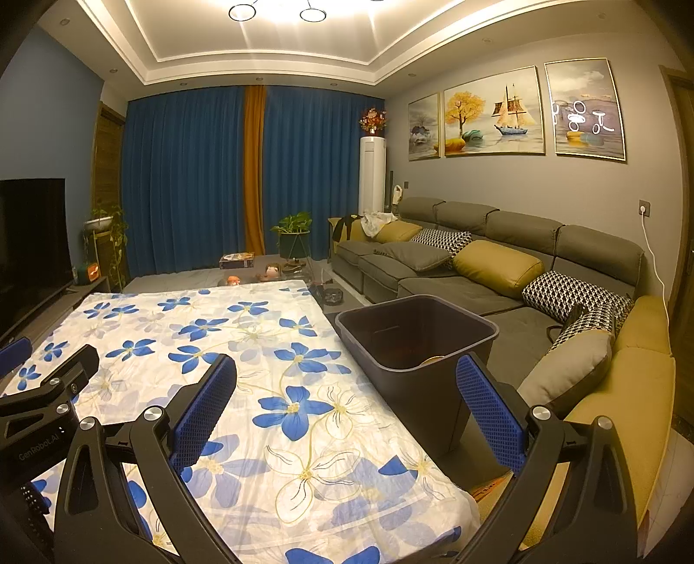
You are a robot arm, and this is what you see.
### What's the distance from my viewpoint to the long grey sofa at <450, 290>, in cm? A rough figure will do.
153 cm

### what depth is the point at <512, 310> at
Measure in cm. A rough figure will do.
123 cm

### Estimate the depth separation of the point at <248, 268> relative to the point at <477, 470>. Measure in cm. A rough figure will do.
138 cm

### Depth order question: does the point at <383, 269> come after the point at <250, 188> going away from the camera? Write 1 for yes and 0 for no.
0

### Tell me the distance between the camera and the point at <297, 154>. Measure in cm. A rough figure will do.
320 cm

### Tell me the distance from the viewpoint to the point at <201, 196>. Measure in cm. A rough figure will do.
291 cm

### Can you measure the long grey sofa at <450, 290> to the point at <383, 269>, in cm? A rough figure will do.
58 cm

